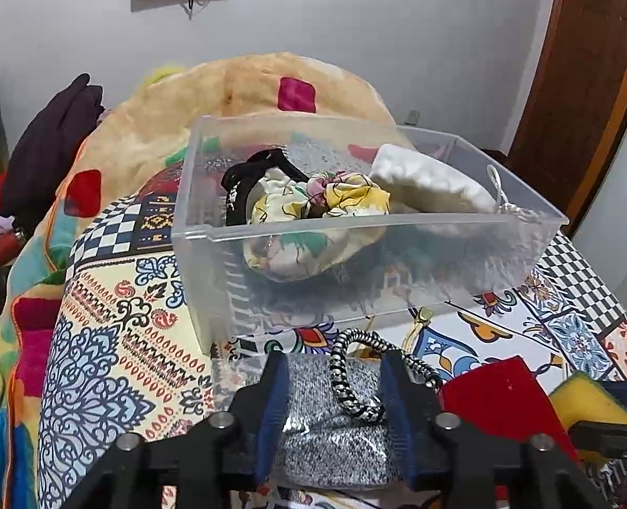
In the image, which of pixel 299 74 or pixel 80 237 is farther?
pixel 299 74

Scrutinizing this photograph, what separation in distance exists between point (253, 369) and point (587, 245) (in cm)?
141.7

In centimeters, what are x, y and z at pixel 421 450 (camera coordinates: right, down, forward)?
(2.6, 4.9, 6.6)

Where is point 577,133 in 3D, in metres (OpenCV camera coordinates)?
(1.549, -0.772, 1.326)

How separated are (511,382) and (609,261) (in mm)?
1278

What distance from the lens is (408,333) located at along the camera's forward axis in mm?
184

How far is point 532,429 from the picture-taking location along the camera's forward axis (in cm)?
10.3

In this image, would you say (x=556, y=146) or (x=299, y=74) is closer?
(x=299, y=74)

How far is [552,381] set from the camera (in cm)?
15.8

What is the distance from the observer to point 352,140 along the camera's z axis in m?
0.279

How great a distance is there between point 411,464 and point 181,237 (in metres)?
0.104

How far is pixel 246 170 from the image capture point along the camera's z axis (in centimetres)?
23.5

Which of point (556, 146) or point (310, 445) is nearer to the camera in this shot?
point (310, 445)

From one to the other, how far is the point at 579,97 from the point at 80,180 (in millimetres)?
2284

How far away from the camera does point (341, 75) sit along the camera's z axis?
70.6 centimetres

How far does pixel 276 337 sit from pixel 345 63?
1563 millimetres

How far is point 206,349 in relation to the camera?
15.9 centimetres

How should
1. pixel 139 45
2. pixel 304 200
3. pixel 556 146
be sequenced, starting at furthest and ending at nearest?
pixel 556 146
pixel 139 45
pixel 304 200

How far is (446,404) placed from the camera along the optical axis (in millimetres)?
127

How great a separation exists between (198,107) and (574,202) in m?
1.346

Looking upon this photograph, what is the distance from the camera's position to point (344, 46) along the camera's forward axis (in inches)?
51.33

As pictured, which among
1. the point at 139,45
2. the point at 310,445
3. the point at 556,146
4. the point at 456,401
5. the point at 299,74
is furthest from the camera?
the point at 556,146

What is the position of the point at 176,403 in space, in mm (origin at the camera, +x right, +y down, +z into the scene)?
(-69, 71, 134)
